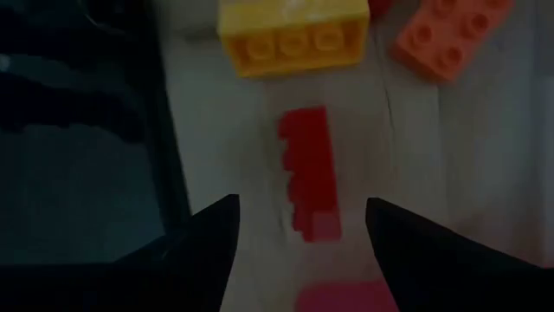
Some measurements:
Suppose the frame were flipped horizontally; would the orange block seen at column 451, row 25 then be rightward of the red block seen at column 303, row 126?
no
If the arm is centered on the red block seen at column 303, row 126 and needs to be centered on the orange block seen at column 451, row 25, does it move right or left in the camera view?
right
